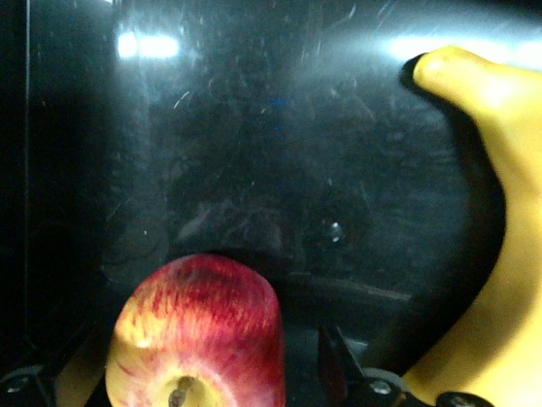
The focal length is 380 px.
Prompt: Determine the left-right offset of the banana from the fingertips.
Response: 4.2 inches right

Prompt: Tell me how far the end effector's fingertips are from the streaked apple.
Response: 1.7 inches

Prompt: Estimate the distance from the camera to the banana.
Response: 5.6 inches

